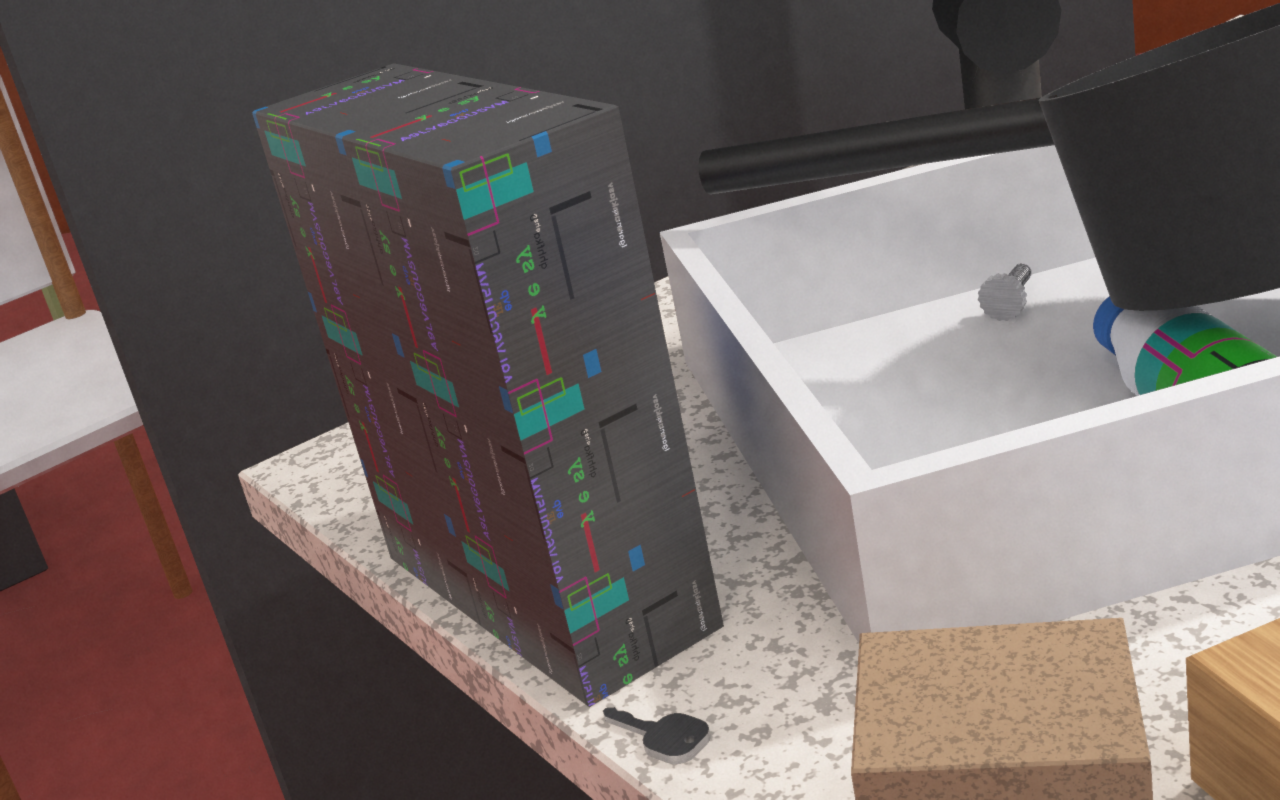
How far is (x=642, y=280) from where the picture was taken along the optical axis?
52.5 centimetres

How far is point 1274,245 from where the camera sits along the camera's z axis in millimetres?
582

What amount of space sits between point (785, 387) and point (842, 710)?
0.131 m

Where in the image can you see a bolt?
[1005,293]

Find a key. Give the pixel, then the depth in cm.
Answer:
(665, 734), 53.4 cm

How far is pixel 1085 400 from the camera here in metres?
0.690

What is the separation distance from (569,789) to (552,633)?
62.0 centimetres

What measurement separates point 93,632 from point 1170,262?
195.0 centimetres

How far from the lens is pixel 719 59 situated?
105.2 centimetres

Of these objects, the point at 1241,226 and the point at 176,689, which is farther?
the point at 176,689

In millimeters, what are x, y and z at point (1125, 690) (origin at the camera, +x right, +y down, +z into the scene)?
(128, 76, 401)

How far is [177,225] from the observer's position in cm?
86.2

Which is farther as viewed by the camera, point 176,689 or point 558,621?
point 176,689

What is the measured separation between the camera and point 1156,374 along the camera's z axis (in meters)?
0.634

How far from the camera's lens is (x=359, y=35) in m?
0.896

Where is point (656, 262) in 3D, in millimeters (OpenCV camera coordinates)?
(12, -96, 1066)

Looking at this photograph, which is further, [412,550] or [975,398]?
[975,398]

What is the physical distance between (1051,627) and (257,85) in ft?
1.973

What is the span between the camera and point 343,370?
63.4cm
